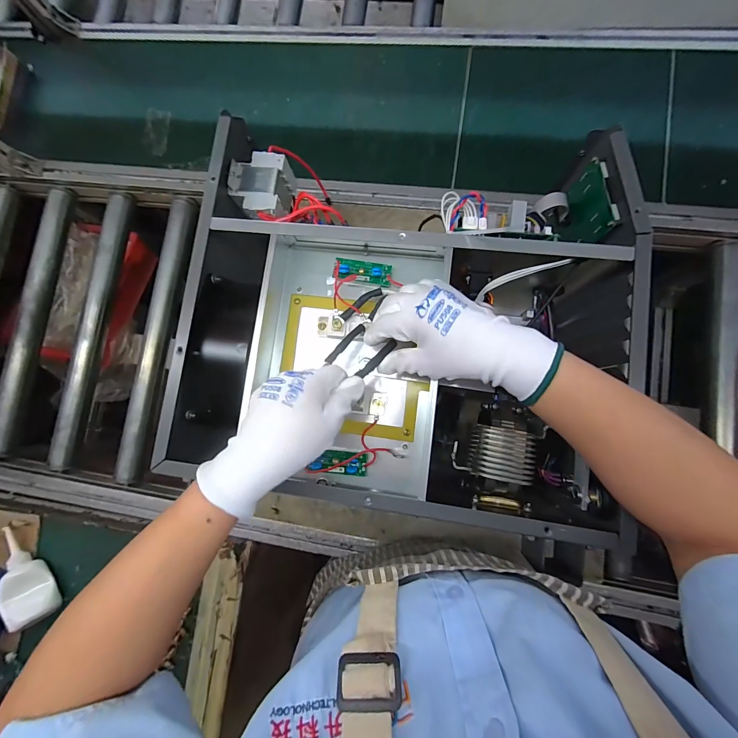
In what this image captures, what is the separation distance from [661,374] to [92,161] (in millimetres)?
1422

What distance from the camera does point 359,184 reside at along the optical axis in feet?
2.170

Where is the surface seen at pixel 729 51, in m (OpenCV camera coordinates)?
(0.658, -0.580, 0.600)

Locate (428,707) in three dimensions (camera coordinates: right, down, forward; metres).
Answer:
(0.035, 0.198, 0.193)

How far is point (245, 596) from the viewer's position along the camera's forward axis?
1.882 ft

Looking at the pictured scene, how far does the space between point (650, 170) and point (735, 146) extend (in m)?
0.114

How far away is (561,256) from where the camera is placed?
33.6 centimetres

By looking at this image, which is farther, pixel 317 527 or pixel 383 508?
pixel 317 527

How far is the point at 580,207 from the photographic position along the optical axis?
16.23 inches

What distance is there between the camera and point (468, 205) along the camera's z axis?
0.366 meters

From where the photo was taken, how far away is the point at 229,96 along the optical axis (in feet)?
2.351

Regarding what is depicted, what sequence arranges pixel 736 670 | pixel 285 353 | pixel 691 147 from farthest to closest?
1. pixel 691 147
2. pixel 285 353
3. pixel 736 670

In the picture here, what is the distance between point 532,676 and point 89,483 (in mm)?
833

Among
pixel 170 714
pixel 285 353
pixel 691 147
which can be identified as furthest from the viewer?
pixel 691 147

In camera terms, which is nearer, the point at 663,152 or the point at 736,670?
the point at 736,670

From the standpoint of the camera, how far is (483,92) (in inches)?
25.45

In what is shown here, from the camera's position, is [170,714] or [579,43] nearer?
[170,714]

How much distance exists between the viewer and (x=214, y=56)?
74.2 centimetres

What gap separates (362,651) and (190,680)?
57.7 cm

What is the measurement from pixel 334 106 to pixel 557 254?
23.70 inches

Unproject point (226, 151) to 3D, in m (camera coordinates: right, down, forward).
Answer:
(-0.170, -0.260, 0.393)

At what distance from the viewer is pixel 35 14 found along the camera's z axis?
2.400 ft

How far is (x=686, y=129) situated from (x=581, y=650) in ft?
2.719
